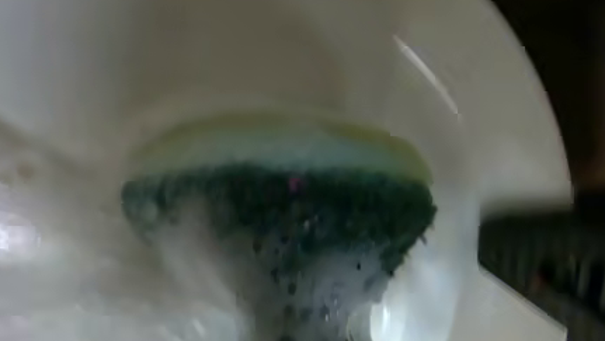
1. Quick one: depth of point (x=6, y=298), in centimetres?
About 9 centimetres.
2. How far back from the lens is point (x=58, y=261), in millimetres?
Approximately 87 millimetres.
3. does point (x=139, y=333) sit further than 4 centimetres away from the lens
Yes
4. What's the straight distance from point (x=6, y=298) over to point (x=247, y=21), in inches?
Somewhere around 3 inches.
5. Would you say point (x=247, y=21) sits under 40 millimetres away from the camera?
No
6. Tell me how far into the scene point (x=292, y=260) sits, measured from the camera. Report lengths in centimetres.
Roughly 8 centimetres.
